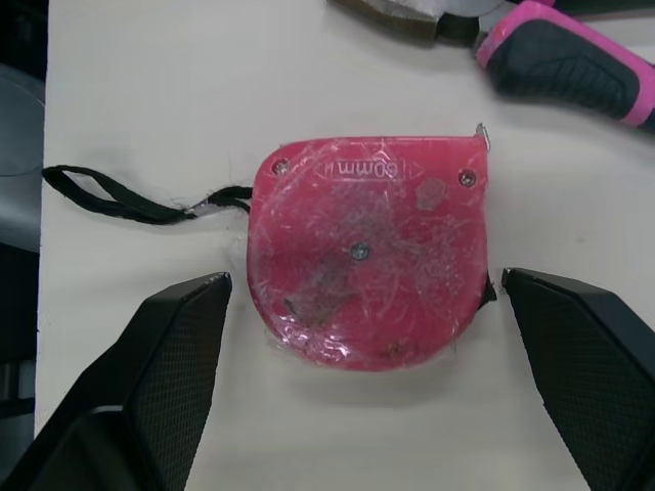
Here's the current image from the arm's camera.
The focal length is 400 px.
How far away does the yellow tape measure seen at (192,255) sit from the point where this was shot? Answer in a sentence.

I'd need a view that shows the yellow tape measure, and this one doesn't.

What distance separates the spot at pixel (518,323) from the camera? Answer in a sentence.

The camera is 98 mm from the spot at pixel (518,323).

Point to the red tape measure, then give the depth in mm.

(369,251), 92 mm

how far away is the spot at pixel (269,112) from the camera in this shot
Answer in a sentence.

It's roughly 118 mm from the lens.

